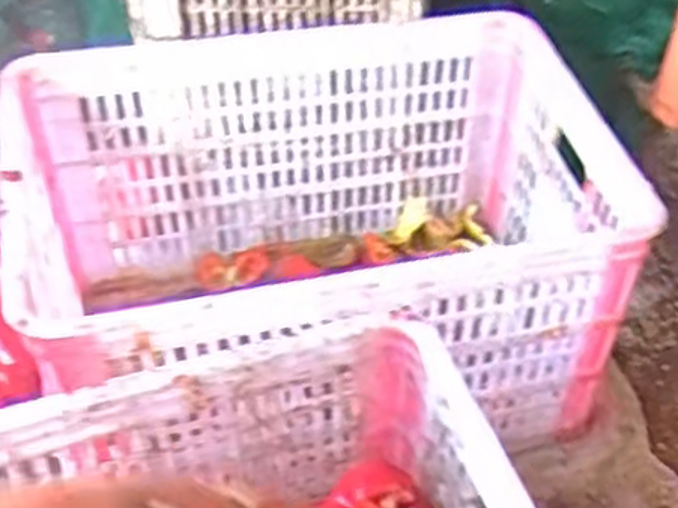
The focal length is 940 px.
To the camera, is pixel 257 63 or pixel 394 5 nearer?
pixel 257 63

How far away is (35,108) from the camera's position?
3.031 ft

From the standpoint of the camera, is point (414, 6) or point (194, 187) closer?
point (194, 187)

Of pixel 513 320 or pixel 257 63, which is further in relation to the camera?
pixel 257 63

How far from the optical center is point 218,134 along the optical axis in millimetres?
1013

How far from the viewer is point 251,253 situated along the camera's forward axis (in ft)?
3.544

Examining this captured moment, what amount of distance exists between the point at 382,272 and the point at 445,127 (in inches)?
15.99

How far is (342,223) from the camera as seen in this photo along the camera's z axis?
3.679ft

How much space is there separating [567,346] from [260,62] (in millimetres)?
415

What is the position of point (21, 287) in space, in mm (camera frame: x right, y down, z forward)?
(-211, 24, 660)

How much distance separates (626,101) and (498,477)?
986 mm

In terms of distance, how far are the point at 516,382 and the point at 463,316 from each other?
12.5cm

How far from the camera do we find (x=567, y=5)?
4.685 ft

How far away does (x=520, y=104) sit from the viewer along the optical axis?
1030 millimetres

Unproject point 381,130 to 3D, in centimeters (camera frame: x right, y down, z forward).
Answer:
(4.7, -13.6, 105.5)

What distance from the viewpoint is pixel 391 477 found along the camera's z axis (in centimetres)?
68.7

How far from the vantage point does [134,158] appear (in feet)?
3.276

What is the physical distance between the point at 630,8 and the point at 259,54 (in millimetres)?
798

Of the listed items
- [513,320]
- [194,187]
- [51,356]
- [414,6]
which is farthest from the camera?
[414,6]

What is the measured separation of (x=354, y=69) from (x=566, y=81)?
22.1cm

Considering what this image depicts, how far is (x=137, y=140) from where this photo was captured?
3.222 feet

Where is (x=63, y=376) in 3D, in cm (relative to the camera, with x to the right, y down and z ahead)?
(-19.7, 8.9, 70.0)

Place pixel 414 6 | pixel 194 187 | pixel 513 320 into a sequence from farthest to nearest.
1. pixel 414 6
2. pixel 194 187
3. pixel 513 320
